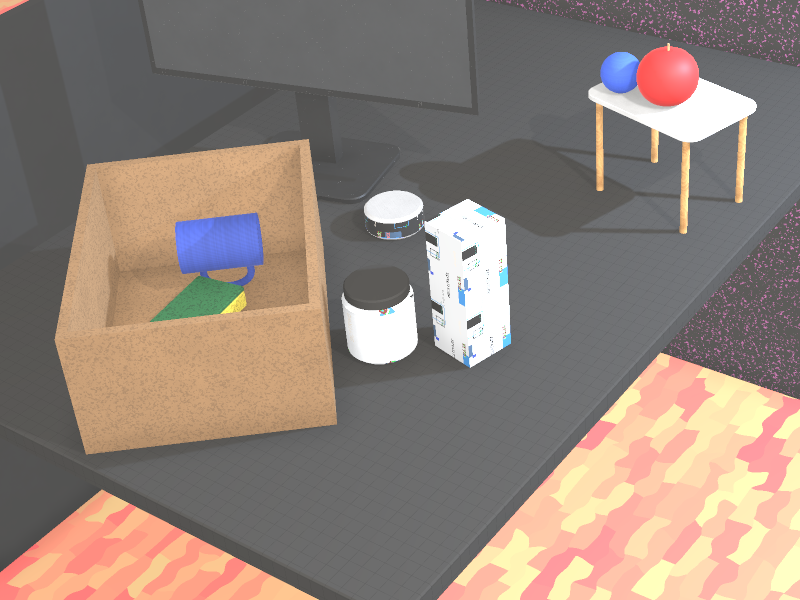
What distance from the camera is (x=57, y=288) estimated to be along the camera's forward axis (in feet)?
6.644

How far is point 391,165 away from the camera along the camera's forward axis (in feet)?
7.266

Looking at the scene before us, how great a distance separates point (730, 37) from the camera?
2.427 metres

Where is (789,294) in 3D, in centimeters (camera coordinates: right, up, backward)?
(70.4, 1.0, -262.7)

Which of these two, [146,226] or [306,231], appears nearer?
[306,231]

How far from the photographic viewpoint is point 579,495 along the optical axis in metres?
2.578

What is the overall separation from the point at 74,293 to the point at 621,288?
0.704 meters

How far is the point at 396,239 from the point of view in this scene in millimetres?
2052

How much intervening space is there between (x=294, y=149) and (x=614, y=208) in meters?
0.469

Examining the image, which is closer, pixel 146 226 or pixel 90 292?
pixel 90 292

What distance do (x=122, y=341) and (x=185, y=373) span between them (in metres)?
0.083

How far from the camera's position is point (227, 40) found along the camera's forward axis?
2165 mm

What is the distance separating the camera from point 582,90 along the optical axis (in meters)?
2.376

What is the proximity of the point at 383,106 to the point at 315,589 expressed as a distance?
105.8 cm

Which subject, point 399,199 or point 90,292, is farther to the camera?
point 399,199

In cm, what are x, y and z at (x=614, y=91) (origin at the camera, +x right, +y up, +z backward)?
(29.6, 28.8, -200.9)

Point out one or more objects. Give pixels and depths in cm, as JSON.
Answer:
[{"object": "box", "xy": [468, 281], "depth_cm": 173.0}, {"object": "jar", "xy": [379, 314], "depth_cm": 177.2}]

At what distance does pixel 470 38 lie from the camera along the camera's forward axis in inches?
78.48
